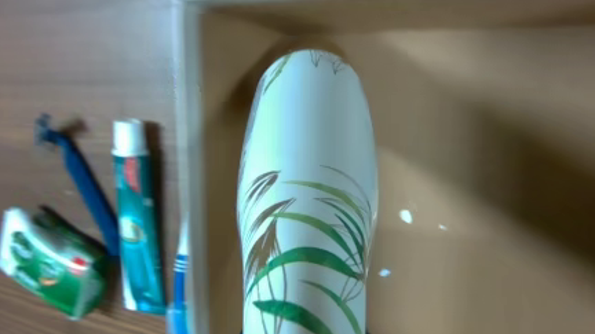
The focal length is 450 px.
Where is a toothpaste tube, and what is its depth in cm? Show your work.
Position in the image: (137, 221)
Edges: (119, 220), (154, 216)
Apparent span = √((154 - 119)² + (220 - 216)²) = 35 px
True span ≈ 2.5 cm
Depth = focal length · true span / apparent span = 450 · 2.5 / 35 = 32.1 cm
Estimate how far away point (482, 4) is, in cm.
16.8
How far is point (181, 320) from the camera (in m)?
0.312
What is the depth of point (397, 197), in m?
0.255
